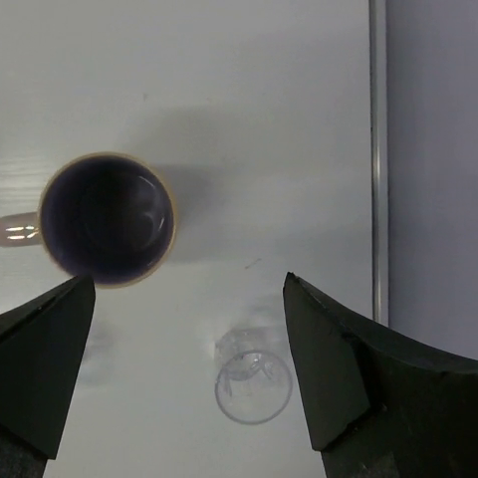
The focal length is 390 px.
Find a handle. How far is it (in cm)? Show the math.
Location: (17, 229)
Endpoints: (13, 215), (17, 246)
Apparent size = sqrt((17 - 13)^2 + (246 - 215)^2) = 31 px
Physical size ≈ 2.2 cm
Depth = focal length * physical size / apparent size = 390 * 2.2 / 31 = 27.7 cm
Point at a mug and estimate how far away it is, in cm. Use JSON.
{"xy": [104, 221], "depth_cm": 35.3}
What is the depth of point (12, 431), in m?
0.086
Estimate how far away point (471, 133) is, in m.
0.299
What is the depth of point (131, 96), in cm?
34.8
